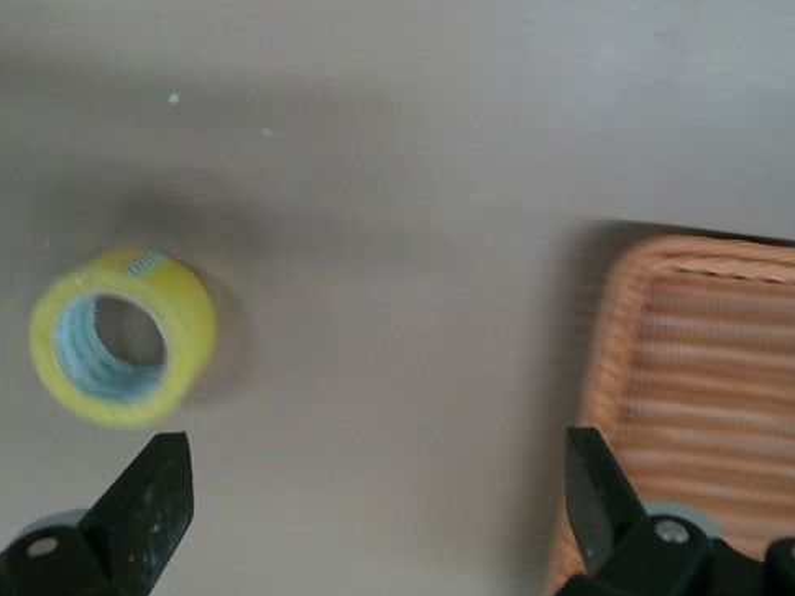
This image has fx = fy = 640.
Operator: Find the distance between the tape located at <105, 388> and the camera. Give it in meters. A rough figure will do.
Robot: 0.41
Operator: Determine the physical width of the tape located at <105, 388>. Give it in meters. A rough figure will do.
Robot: 0.10
